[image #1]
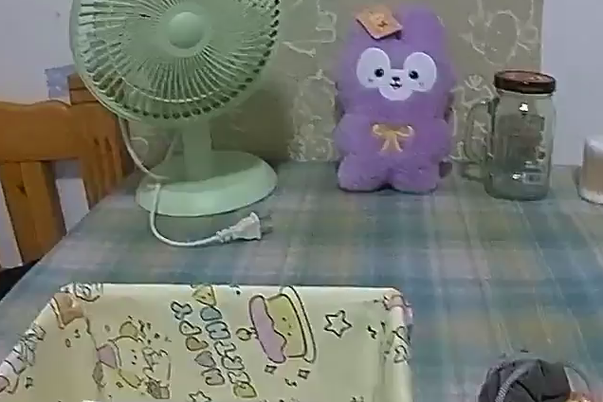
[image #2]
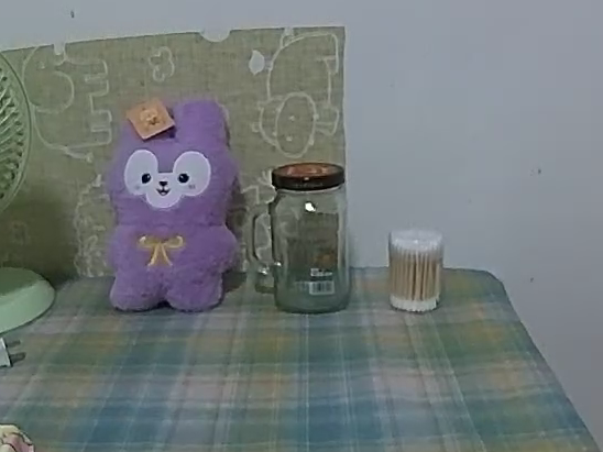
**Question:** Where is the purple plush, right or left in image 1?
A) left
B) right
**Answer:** B) right

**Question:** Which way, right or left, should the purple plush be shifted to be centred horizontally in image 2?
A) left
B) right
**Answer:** B) right

